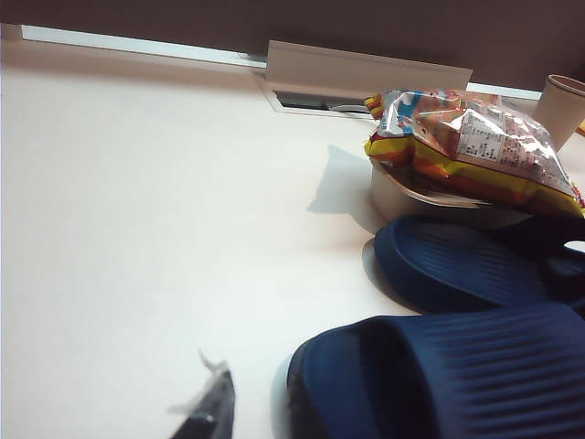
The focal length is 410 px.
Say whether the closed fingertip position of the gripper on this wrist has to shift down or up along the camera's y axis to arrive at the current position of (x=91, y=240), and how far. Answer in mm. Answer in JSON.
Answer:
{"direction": "up", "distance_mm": 25}

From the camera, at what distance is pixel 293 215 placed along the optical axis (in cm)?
35.3

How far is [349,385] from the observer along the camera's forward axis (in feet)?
0.663

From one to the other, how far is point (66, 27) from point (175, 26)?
13.3 cm

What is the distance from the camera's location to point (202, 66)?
593 mm

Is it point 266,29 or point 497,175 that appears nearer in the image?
point 497,175

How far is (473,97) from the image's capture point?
14.00 inches

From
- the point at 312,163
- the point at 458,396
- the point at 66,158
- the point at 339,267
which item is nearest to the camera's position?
the point at 458,396

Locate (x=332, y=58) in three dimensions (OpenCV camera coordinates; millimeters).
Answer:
(47, -241, 616)

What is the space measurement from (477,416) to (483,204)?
197 millimetres

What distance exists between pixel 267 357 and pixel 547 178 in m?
0.242

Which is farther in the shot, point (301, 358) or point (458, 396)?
point (301, 358)

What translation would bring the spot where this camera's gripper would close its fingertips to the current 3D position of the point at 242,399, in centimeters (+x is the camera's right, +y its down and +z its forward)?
(-2.0, 5.4, 11.9)

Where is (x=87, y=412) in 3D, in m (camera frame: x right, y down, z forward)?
(-0.098, 0.089, 0.192)

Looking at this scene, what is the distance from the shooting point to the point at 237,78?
0.588 metres

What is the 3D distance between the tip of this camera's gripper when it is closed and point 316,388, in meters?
0.113

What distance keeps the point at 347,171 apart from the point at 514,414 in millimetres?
301

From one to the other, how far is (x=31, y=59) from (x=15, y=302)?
37.3 centimetres

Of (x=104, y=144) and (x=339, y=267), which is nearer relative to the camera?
(x=339, y=267)

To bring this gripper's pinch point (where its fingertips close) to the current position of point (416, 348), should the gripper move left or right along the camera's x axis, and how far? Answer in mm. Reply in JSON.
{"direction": "right", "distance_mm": 65}

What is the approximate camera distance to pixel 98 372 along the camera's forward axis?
0.208m

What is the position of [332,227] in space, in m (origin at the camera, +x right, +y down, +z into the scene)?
(0.027, 0.006, 0.352)

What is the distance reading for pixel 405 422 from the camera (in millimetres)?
192

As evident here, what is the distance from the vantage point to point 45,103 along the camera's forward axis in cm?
40.7

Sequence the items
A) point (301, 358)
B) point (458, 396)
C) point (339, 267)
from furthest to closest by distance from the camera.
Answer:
point (339, 267) > point (301, 358) > point (458, 396)

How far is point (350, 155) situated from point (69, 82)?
0.318 m

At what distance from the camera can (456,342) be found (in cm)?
20.0
